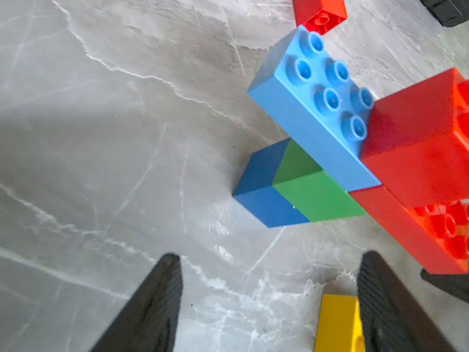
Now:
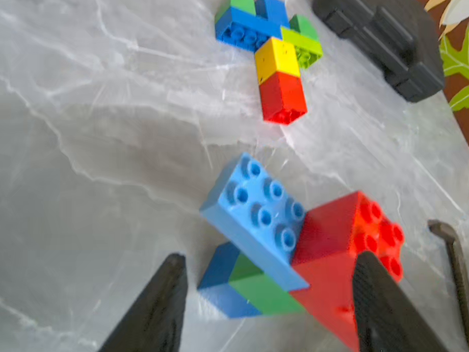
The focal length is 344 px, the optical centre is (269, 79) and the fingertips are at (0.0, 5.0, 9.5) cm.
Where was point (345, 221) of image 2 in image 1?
[436, 103]
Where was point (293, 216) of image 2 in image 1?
[361, 103]
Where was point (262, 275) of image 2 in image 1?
[319, 173]
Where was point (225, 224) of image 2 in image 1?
[281, 107]
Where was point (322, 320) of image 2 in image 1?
[387, 225]
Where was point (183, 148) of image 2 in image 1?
[211, 47]
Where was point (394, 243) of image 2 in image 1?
out of view
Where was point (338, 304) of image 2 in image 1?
[412, 205]
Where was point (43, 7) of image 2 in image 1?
out of view
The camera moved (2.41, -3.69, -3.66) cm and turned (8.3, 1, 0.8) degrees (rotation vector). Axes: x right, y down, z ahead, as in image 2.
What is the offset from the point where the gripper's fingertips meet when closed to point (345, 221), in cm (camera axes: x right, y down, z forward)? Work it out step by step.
Same point in image 1: (436, 103)
Lens distortion: small
Corrected for the turn = (436, 103) rotated by (-8.3, -1, -0.8) degrees = (433, 151)
Shift in x = 433 − 345 = 88 px
Pixels from centre = 433 − 269 = 164 px
Depth = (focal length × move right − pixels from centre × move ahead) / shift = (344 × 2.41 − 164 × (-3.66)) / 88 = (829.04 − (-600.24)) / 88 = 1429.28 / 88 = 16.2 cm
Right of the camera ≈ 3.6 cm
Down from the camera ≈ 6.3 cm
Offset = (right, down, depth) − fingertips = (3.6, 6.3, 16.2) − (0.0, 5.0, 9.5) = (3.6, 1.3, 6.7) cm
Between the fingers? no
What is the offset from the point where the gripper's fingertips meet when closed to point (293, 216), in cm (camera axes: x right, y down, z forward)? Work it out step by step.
Same point in image 1: (361, 103)
Lens distortion: small
Corrected for the turn = (361, 103) rotated by (-8.3, -1, -0.8) degrees = (357, 152)
Shift in x = 357 − 293 = 64 px
Pixels from centre = 357 − 269 = 88 px
Depth = (focal length × move right − pixels from centre × move ahead) / shift = (344 × 2.41 − 88 × (-3.66)) / 64 = (829.04 − (-322.08)) / 64 = 1151.12 / 64 = 18.0 cm
Right of the camera ≈ 1.2 cm
Down from the camera ≈ 6.7 cm
Offset = (right, down, depth) − fingertips = (1.2, 6.7, 18.0) − (0.0, 5.0, 9.5) = (1.2, 1.7, 8.5) cm
Between the fingers? no
